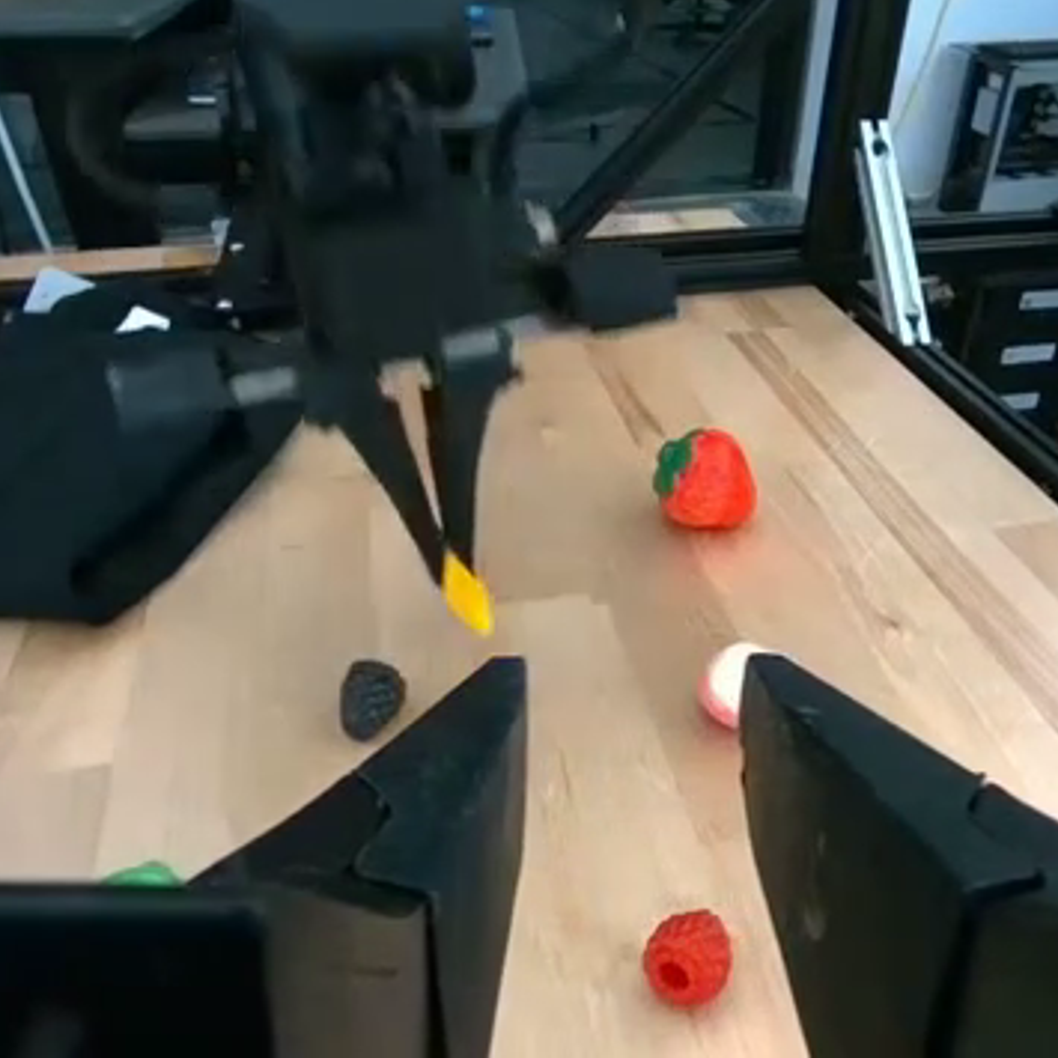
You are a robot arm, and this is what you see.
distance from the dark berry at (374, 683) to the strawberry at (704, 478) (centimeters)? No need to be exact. My estimate is 17 cm.
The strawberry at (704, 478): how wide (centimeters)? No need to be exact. Somewhere near 4 cm.
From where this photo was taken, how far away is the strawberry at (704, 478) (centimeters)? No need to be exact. Roughly 42 cm from the viewpoint.
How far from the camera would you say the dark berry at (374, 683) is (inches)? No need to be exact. Maybe 13 in.
